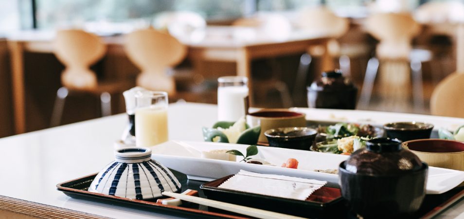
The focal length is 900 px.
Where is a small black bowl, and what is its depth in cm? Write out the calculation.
Position in the image: (291, 137)
Opposite edges: (264, 135), (315, 137)
Size in the image = √((315 - 264)² + (137 - 135)²) = 51 px
Real size ≈ 7.9 cm
Distance from the camera = focal length · real size / size in the image = 900 · 7.9 / 51 = 139.4 cm
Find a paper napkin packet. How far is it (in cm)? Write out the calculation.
Position in the image: (272, 185)
Opposite edges: (221, 184), (323, 185)
Size in the image = √((323 - 221)² + (185 - 184)²) = 102 px
Real size ≈ 13.0 cm
Distance from the camera = focal length · real size / size in the image = 900 · 13.0 / 102 = 114.7 cm
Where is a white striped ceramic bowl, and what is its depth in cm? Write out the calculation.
Position in the image: (135, 176)
Opposite edges: (96, 176), (177, 179)
Size in the image = √((177 - 96)² + (179 - 176)²) = 81 px
Real size ≈ 10.6 cm
Distance from the camera = focal length · real size / size in the image = 900 · 10.6 / 81 = 117.8 cm
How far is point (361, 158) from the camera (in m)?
1.052
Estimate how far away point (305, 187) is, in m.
1.132
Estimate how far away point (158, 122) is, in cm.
150.3
